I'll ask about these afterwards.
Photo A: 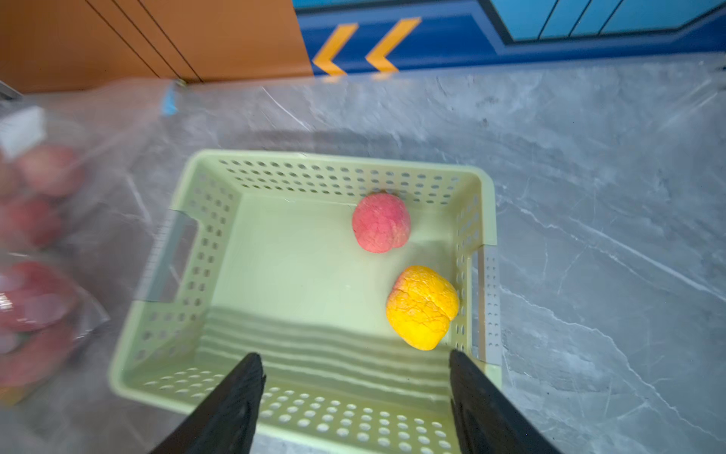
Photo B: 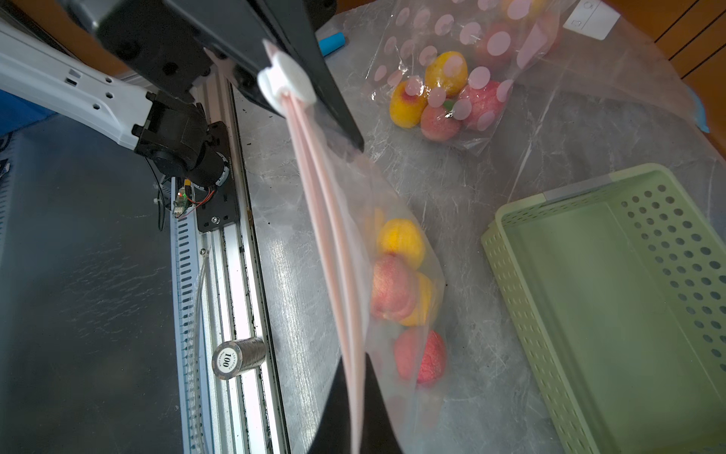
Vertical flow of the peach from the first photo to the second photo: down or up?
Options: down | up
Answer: up
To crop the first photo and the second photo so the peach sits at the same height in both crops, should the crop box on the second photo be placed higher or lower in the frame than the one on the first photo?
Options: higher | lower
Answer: higher
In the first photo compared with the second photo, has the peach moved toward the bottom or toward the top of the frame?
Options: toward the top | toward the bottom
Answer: toward the bottom
